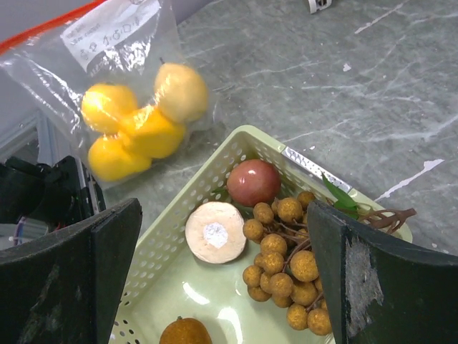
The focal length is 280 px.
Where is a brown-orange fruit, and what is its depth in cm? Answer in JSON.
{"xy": [184, 332], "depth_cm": 29.8}
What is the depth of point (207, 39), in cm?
53.4
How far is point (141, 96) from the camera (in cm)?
38.8
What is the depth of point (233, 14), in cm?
53.4
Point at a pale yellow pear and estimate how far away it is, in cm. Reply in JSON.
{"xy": [180, 89], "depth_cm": 36.0}
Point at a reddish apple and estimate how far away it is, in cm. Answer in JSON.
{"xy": [252, 181], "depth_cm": 32.8}
